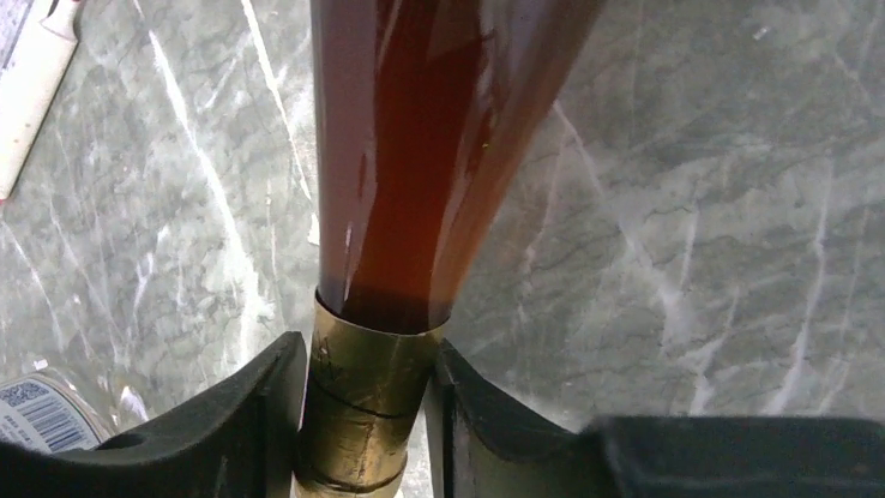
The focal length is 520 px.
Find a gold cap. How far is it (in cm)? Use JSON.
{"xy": [371, 365], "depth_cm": 10.9}
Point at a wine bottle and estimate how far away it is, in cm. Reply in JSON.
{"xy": [441, 71], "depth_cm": 8.2}
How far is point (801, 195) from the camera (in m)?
0.106
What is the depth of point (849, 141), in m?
0.101
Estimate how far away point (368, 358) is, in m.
0.109
